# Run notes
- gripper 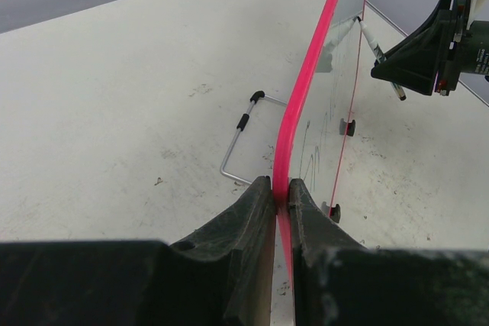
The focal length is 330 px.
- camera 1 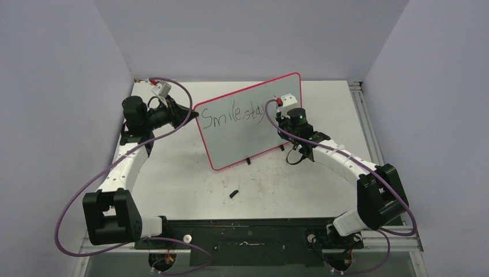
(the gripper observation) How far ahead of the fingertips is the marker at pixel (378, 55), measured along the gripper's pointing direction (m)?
0.271 meters

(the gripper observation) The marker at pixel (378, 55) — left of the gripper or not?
no

